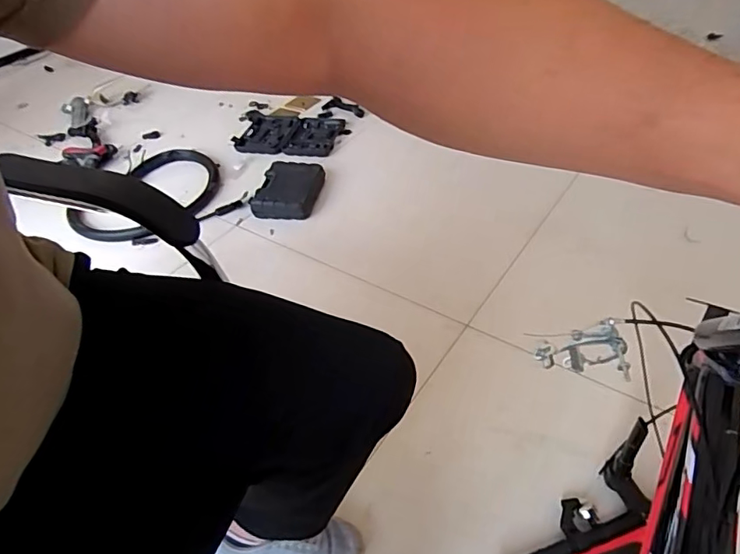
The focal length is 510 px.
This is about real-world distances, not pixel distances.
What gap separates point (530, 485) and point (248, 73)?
871mm

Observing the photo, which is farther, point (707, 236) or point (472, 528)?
point (707, 236)

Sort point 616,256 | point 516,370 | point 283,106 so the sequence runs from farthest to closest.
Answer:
point 283,106, point 616,256, point 516,370

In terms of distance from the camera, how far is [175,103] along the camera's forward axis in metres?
2.238

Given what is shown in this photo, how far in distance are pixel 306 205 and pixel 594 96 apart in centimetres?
132.1

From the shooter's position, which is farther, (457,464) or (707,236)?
(707,236)

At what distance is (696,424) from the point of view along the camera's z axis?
0.471m

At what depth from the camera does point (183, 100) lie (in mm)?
2240

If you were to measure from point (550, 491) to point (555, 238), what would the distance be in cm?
85.0

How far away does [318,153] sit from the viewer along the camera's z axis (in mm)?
1802

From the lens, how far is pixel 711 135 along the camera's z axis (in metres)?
0.206

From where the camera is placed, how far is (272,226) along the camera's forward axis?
1.550 meters

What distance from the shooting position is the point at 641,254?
1.418 meters

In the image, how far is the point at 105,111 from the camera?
7.186 ft

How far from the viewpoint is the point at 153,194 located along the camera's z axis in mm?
542

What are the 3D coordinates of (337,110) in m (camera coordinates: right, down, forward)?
(-0.127, -0.654, 1.997)

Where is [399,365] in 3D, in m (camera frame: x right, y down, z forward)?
(0.033, 0.096, 0.554)

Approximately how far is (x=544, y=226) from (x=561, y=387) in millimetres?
646

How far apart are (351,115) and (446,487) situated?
57.60 inches

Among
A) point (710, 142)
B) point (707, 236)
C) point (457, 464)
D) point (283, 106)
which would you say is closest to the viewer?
point (710, 142)

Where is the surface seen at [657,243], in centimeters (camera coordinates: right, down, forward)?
(78.4, -9.0, 139.2)

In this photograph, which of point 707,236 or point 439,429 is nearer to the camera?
point 439,429

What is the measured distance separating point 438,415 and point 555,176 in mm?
883
